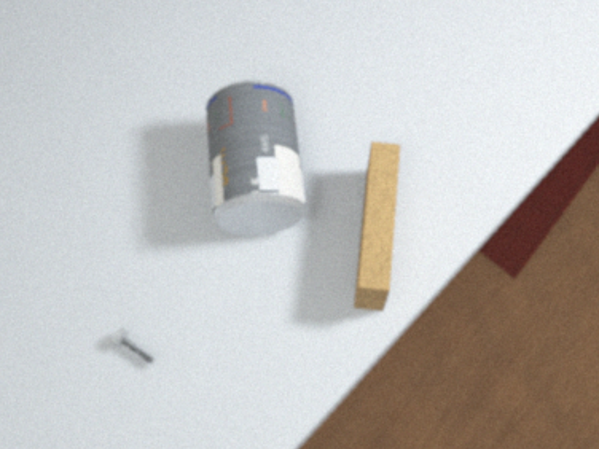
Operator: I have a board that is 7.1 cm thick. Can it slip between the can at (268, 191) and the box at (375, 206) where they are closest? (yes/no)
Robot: no
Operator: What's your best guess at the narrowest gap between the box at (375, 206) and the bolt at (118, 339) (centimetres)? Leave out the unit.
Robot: 15.7
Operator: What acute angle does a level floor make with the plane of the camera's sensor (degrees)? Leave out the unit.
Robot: 24
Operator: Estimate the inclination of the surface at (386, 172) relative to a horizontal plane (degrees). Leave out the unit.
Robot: 0
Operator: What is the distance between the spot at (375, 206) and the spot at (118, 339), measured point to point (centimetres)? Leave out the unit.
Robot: 22.1
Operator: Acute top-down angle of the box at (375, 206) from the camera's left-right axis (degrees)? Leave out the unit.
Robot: 83
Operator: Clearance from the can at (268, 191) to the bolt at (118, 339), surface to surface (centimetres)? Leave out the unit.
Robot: 10.7
